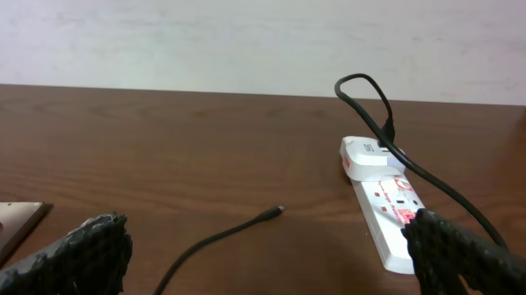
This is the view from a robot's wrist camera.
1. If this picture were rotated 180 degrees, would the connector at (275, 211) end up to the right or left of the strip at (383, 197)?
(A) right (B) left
A
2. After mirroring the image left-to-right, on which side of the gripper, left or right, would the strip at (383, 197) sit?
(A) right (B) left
B
